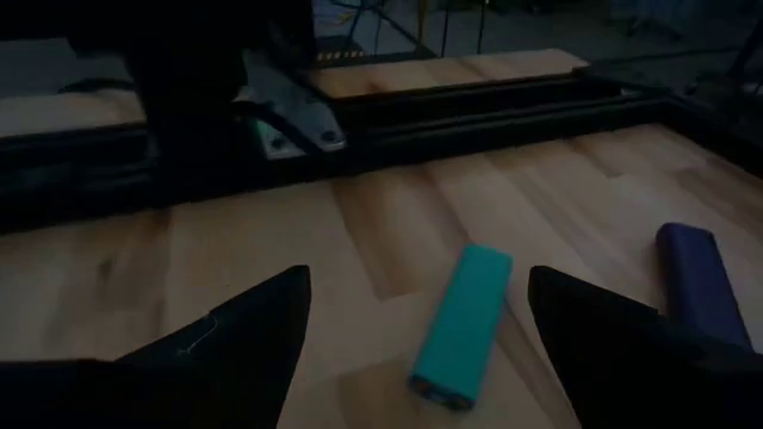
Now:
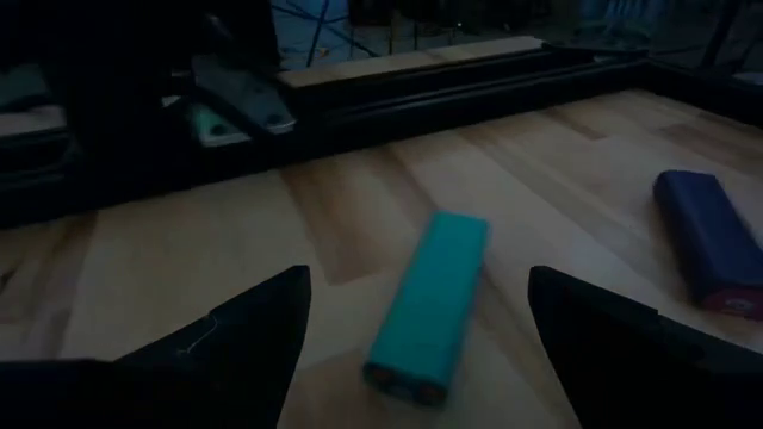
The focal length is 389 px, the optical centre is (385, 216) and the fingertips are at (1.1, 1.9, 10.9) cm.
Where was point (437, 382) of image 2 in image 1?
[466, 395]
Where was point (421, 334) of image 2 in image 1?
[457, 355]
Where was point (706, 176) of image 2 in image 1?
[704, 233]
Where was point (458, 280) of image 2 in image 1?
[487, 311]
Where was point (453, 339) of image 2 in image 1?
[482, 358]
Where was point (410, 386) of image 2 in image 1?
[445, 395]
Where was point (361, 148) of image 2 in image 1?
[401, 165]
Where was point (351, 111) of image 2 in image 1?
[394, 130]
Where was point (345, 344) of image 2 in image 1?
[388, 354]
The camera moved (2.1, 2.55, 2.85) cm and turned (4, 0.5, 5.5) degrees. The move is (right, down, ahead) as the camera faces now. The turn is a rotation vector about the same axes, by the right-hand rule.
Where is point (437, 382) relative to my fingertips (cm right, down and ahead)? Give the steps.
In image 1: (466, 395)
Lens distortion: small
Corrected for the turn = (466, 395) rotated by (-4, -0.5, -5.5) degrees = (484, 420)
Disparity in x = 484 - 437 = 47 px
Pixels from centre = 484 - 385 = 99 px
Depth = (focal length · move right - pixels from centre · move ahead) / disparity = (389 · 2.1 - 99 · 2.85) / 47 = (816.9 - 282.15) / 47 = 534.75 / 47 = 11.4 cm
Right of the camera = (x - centre x) · depth / focal length = (437 - 385) · 11.4 / 389 = 1.5 cm
Down from the camera = (y - centre y) · depth / focal length = (382 - 216) · 11.4 / 389 = 4.9 cm
From the fingertips = (right, down, depth) - fingertips = (1.5, 4.9, 11.4) - (1.1, 1.9, 10.9) = (0.4, 3.0, 0.5) cm
Is that point where the fingertips would close? no
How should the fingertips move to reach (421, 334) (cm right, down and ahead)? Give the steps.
In image 1: (457, 355)
Lens distortion: small
Corrected for the turn = (457, 355) rotated by (-4, -0.5, -5.5) degrees = (470, 378)
Disparity in x = 470 - 421 = 49 px
Pixels from centre = 470 - 385 = 85 px
Depth = (focal length · move right - pixels from centre · move ahead) / disparity = (389 · 2.1 - 85 · 2.85) / 49 = (816.9 - 242.25) / 49 = 574.65 / 49 = 11.7 cm
Right of the camera = (x - centre x) · depth / focal length = (421 - 385) · 11.7 / 389 = 1.1 cm
Down from the camera = (y - centre y) · depth / focal length = (334 - 216) · 11.7 / 389 = 3.5 cm
From the fingertips = (right, down, depth) - fingertips = (1.1, 3.5, 11.7) - (1.1, 1.9, 10.9) = (0.0, 1.6, 0.8) cm
Is that point where the fingertips would close? no
